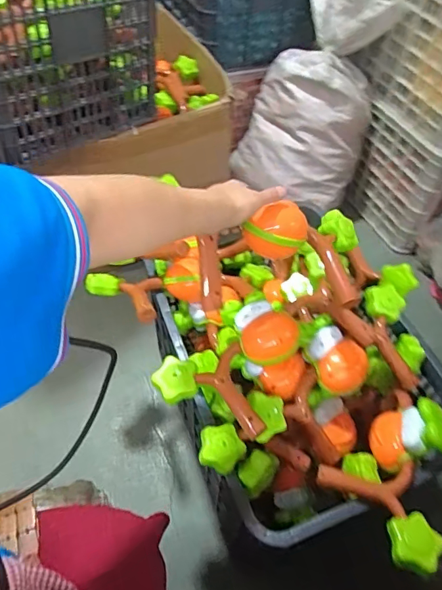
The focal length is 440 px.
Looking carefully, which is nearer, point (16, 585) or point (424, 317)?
point (16, 585)

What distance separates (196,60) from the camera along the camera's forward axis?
1.331 m

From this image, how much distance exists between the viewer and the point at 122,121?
3.243 ft

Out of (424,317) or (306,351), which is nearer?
(306,351)

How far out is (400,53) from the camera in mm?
1201

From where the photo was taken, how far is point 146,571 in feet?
1.764

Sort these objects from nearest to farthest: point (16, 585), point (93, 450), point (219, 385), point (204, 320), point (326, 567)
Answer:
point (16, 585), point (219, 385), point (204, 320), point (326, 567), point (93, 450)

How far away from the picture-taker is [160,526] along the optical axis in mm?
580

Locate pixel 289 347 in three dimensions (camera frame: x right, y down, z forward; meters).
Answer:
(0.103, 0.078, 0.672)

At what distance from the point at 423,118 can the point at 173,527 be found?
3.921 feet

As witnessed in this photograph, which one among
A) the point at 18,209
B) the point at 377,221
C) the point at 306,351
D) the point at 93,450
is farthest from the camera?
the point at 377,221

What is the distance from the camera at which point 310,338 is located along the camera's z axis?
2.355 ft

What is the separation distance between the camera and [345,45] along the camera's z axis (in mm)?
1226

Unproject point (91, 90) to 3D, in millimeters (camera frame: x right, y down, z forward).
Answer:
(-265, -419, 883)

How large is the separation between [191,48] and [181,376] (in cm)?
108.9

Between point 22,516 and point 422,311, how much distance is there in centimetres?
122.8

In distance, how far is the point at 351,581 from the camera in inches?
36.99

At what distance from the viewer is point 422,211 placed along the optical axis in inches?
52.22

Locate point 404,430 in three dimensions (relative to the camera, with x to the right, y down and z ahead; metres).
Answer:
(0.278, 0.204, 0.689)

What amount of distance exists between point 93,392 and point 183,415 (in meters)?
0.234

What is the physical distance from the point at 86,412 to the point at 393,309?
76.2 cm

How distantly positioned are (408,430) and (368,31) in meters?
1.042
